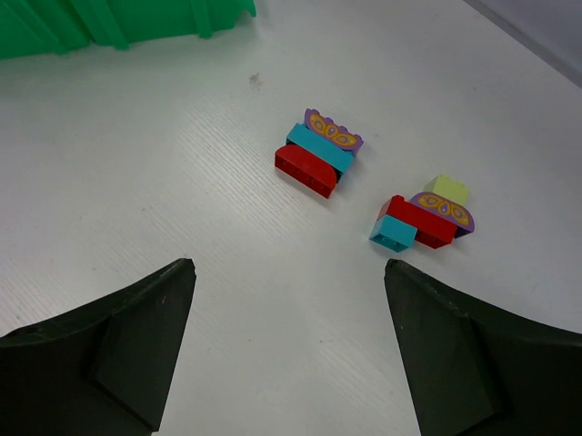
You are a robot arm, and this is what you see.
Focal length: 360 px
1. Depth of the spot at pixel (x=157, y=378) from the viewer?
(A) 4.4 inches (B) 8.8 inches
A
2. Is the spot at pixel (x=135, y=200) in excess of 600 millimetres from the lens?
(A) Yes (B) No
B
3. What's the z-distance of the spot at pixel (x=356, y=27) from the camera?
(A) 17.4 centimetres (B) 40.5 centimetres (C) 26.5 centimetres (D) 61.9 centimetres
B
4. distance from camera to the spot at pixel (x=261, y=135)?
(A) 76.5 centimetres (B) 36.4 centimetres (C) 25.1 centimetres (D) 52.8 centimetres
B
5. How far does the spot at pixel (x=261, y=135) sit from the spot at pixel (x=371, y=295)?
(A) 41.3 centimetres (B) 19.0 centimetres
B
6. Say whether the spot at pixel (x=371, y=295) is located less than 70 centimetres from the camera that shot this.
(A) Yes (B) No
A
